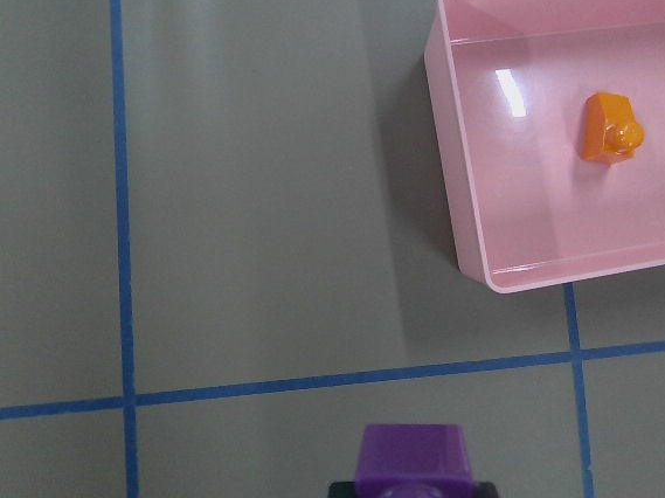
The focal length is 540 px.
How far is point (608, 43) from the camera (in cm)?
54.2
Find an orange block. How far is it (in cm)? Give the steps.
Location: (614, 135)
Opposite edges: (611, 164), (617, 95)
Apparent span = √((617 - 611)² + (164 - 95)²) = 69 px
Actual span ≈ 6.5 cm
Depth = focal length · actual span / apparent span = 540 · 6.5 / 69 = 50.9 cm
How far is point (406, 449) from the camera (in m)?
0.16
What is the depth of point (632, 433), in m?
0.51
